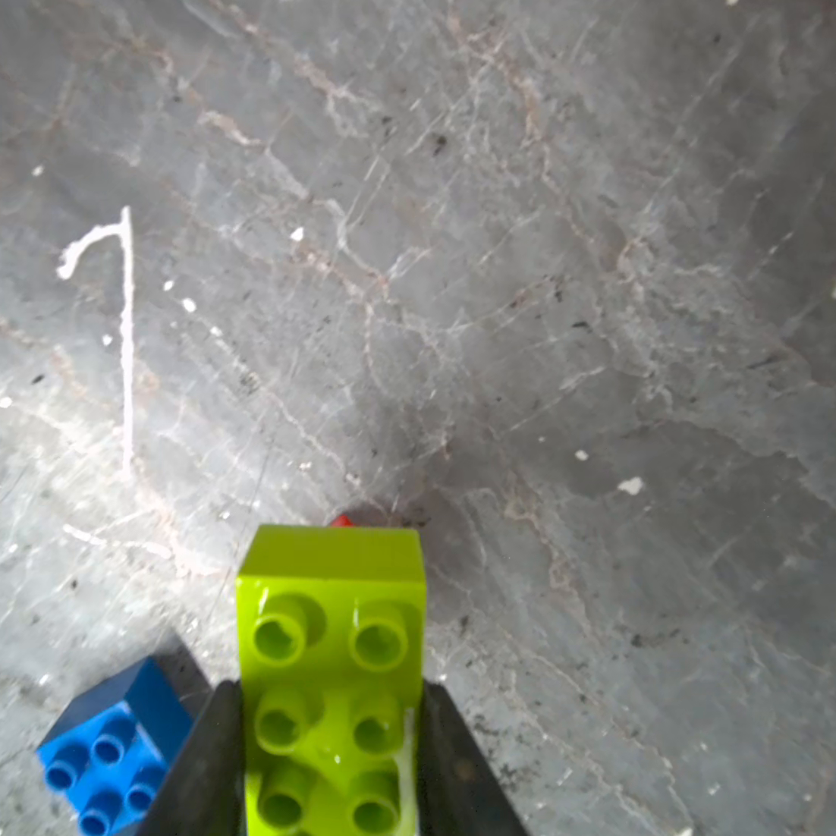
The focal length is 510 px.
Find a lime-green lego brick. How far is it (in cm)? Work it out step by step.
Position in the image: (328, 586)
Edge pixels: (244, 697), (420, 697)
Span in the image = 420 - 244 = 176 px
Actual span: about 3.0 cm
Depth = focal length * actual span / span in the image = 510 * 3.0 / 176 = 8.7 cm
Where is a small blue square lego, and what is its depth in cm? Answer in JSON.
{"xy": [116, 738], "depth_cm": 13.9}
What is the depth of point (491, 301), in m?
0.13
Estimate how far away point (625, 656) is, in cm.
15.0
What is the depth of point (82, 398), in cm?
14.3
